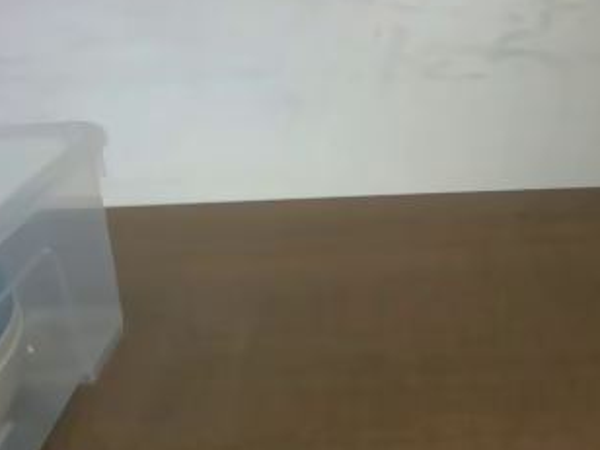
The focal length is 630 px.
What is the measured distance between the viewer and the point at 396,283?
0.47 m

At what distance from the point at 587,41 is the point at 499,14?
0.08m

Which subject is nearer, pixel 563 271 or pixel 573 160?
pixel 563 271

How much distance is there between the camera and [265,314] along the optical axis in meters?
0.46

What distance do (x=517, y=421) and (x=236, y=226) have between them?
335 mm

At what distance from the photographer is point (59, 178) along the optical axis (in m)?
0.37

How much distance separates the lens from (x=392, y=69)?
578 mm

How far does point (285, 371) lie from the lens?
39.6 cm

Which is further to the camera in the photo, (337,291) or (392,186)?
(392,186)

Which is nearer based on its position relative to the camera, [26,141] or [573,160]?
[26,141]

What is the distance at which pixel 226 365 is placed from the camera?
40.8 centimetres

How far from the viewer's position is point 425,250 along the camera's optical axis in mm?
517

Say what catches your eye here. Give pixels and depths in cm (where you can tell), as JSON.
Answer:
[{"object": "clear container", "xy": [49, 283]}, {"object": "white wall", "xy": [359, 47], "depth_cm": 57.4}, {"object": "brown table", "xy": [558, 361], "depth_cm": 36.9}]

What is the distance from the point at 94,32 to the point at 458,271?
0.39 meters

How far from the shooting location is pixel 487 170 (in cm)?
60.5

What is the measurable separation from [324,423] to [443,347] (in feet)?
0.32

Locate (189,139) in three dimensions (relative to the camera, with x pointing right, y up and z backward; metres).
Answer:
(-0.102, 0.081, -0.634)

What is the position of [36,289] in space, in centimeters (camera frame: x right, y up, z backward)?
(-13.6, -3.4, -35.2)
